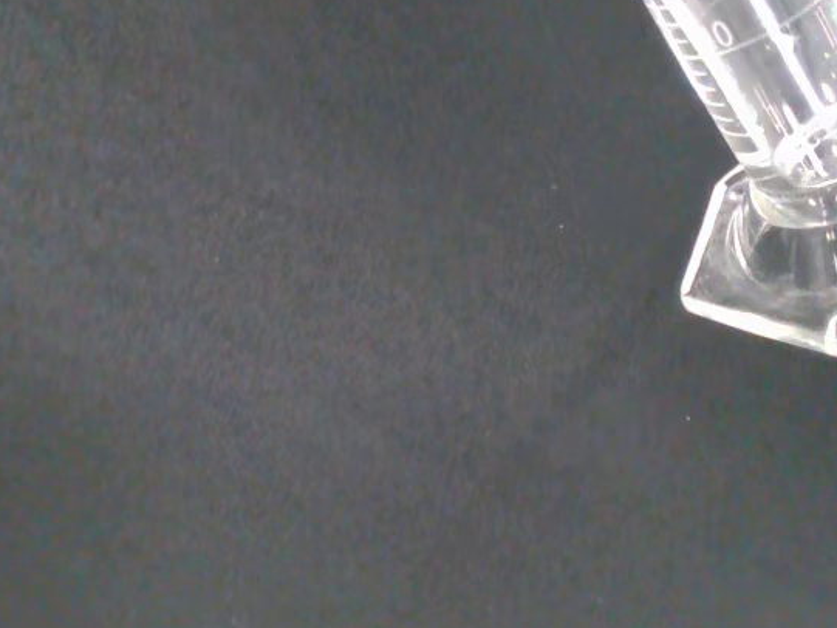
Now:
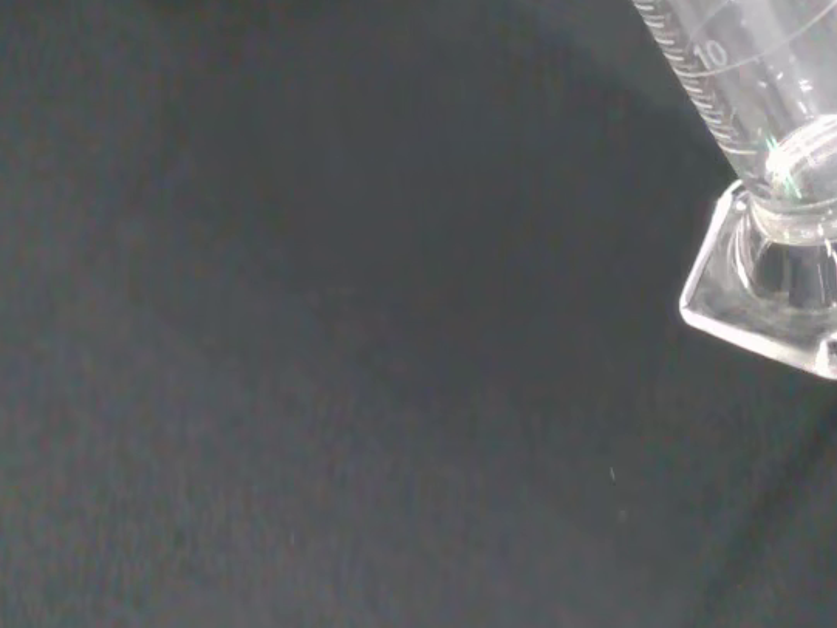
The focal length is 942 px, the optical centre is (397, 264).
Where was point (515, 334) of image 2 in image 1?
[457, 39]
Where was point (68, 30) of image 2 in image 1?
out of view
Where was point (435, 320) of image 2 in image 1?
[365, 24]
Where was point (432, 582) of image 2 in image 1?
[363, 299]
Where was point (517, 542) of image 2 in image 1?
[451, 259]
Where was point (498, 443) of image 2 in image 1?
[434, 160]
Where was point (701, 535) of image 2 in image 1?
[636, 246]
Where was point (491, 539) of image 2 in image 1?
[424, 257]
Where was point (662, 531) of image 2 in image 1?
[598, 243]
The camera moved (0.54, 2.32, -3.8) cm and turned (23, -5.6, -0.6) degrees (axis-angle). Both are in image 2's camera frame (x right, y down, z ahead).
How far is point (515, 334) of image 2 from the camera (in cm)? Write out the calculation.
Same point in image 1: (457, 39)
Lens distortion: small
With the camera's turn undone = (457, 39) rotated by (-23, 5.6, 0.6) degrees = (550, 424)
Shift in y = 424 - 334 = 90 px
Pixels from centre = 424 - 264 = 160 px
Depth = (focal length * move down - pixels from centre * move ahead) / shift = (942 * 2.32 - 160 * (-3.8)) / 90 = (2185.44 - (-608)) / 90 = 2793.44 / 90 = 31.0 cm
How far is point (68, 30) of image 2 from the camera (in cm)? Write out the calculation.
Same point in image 1: out of view, so can't triangulate
Depth by eye ≈ 31.5 cm
